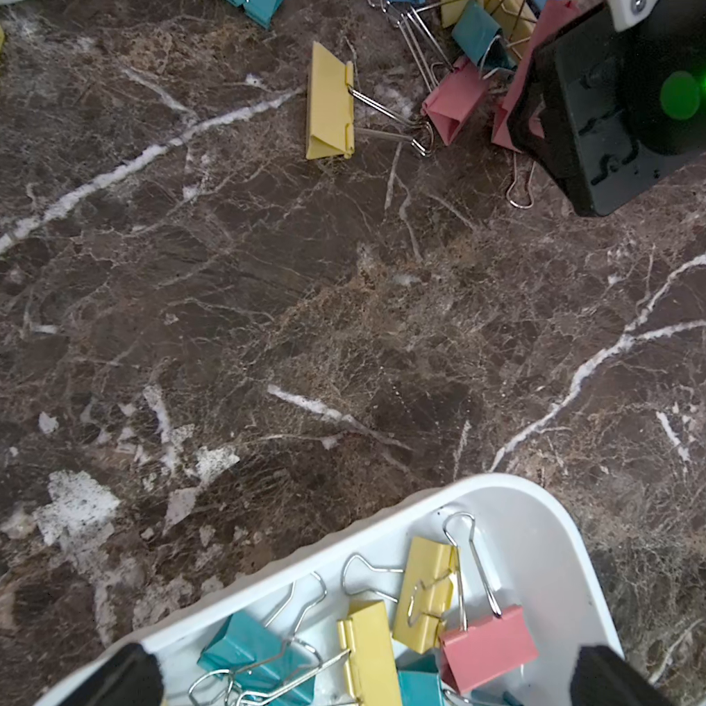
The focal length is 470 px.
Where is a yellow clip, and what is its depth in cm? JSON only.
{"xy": [364, 629], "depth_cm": 22.6}
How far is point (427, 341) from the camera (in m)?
0.273
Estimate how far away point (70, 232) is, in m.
0.224
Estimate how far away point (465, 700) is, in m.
0.238
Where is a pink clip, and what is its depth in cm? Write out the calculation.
Position in the image: (452, 103)
Edges: (434, 124), (479, 71)
Size in the image = sqrt((479 - 434)**2 + (124 - 71)**2) = 70 px
Real size ~ 4.2 cm
Depth = focal length * real size / size in the image = 470 * 4.2 / 70 = 28.2 cm
